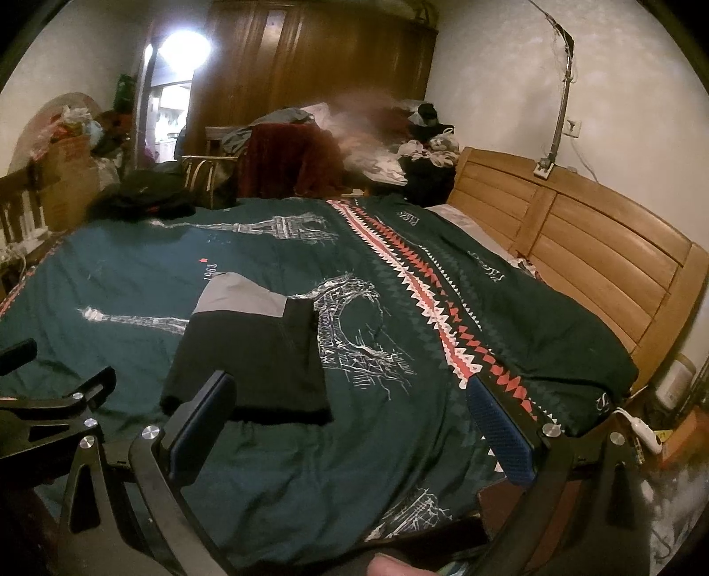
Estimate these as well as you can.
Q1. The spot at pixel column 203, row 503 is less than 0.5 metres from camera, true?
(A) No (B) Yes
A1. B

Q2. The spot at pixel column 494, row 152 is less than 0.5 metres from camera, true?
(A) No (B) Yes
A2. A

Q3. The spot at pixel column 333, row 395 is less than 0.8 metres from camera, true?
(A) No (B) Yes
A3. B

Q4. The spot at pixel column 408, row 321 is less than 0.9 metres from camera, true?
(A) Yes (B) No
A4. A

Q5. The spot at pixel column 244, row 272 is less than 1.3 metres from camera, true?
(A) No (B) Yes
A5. B

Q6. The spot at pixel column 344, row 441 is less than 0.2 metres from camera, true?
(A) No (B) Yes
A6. A

